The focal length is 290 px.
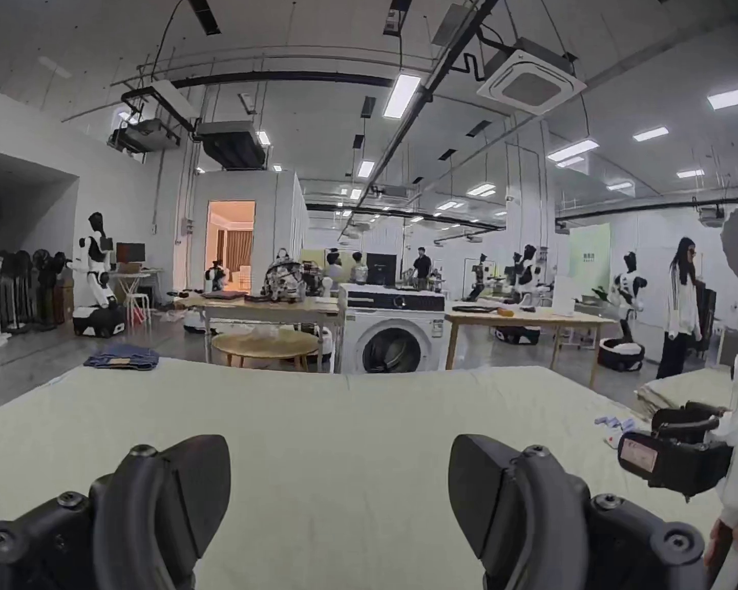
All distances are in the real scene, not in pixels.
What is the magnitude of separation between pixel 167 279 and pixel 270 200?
2.839 metres

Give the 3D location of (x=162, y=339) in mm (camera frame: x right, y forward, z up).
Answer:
(-2512, 2933, -539)

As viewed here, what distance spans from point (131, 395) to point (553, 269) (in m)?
7.850

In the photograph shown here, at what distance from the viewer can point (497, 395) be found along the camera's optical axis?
3.124ft

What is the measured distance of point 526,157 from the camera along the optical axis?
20.249 ft

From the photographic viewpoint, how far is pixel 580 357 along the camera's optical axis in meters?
3.634

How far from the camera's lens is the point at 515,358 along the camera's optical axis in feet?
11.842

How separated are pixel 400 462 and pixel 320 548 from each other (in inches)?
11.33

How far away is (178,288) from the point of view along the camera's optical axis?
208.90 inches

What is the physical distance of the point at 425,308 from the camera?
165.9 cm

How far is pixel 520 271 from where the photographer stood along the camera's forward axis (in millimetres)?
4383

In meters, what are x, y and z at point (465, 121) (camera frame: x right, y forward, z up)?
(2.789, 7.027, 4.810)

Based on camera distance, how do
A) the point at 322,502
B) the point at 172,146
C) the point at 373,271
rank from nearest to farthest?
the point at 322,502, the point at 172,146, the point at 373,271

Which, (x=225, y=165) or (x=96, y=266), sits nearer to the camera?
(x=96, y=266)

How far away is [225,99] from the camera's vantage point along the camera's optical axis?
575.6 cm

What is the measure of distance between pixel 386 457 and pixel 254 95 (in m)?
8.003

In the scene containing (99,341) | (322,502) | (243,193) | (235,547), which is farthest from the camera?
(243,193)

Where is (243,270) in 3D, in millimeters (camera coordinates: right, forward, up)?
(-2866, 6242, 588)

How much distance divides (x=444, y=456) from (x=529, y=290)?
173.41 inches

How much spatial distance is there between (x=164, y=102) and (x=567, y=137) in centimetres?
945.0

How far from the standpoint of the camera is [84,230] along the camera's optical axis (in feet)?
10.192

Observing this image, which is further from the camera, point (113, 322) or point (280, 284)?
point (113, 322)

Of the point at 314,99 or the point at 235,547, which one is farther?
the point at 314,99
